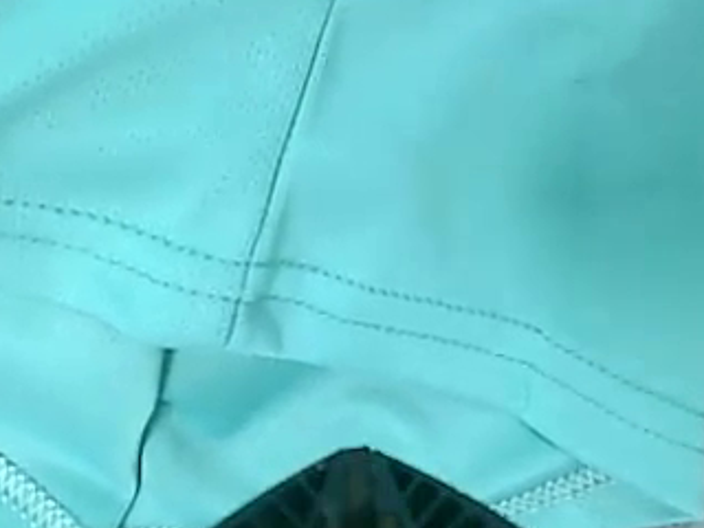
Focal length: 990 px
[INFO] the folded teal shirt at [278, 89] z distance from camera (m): 0.151
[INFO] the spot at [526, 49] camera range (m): 0.160
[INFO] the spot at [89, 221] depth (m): 0.157
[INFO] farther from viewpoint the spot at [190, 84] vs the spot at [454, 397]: spot at [454, 397]
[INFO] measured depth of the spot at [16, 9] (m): 0.135
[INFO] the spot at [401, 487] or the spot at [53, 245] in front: spot at [401, 487]
